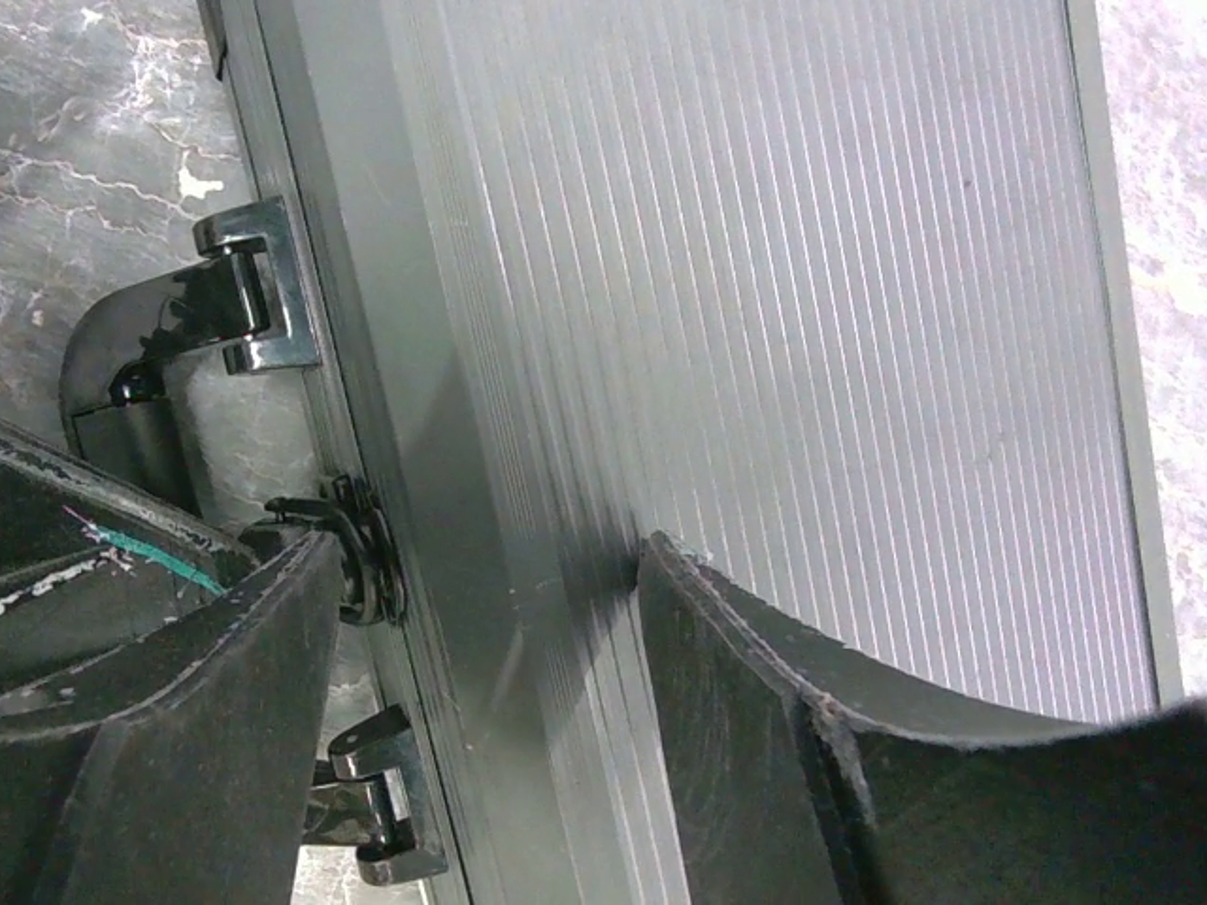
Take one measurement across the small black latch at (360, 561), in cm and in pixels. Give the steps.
True span ≈ 3.0 cm
Edges: (319, 501), (398, 615)
Span in the image = sqrt((398 - 319)^2 + (615 - 501)^2) = 139 px
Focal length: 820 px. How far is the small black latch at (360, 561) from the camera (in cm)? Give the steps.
Depth = focal length * true span / span in the image = 820 * 3.0 / 139 = 17.7 cm
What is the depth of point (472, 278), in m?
0.137
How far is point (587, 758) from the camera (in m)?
0.148
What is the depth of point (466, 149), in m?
0.135
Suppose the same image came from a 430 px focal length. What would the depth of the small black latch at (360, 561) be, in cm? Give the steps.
Depth = focal length * true span / span in the image = 430 * 3.0 / 139 = 9.3 cm
